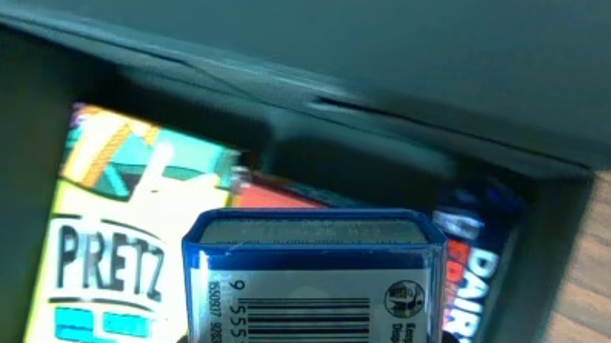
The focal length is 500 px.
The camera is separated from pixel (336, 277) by 0.069 metres.
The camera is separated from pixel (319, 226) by 0.077 metres.
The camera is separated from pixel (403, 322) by 0.070 metres.
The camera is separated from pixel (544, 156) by 0.122 metres.
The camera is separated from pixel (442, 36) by 0.138 metres.
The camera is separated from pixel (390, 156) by 0.209 metres.
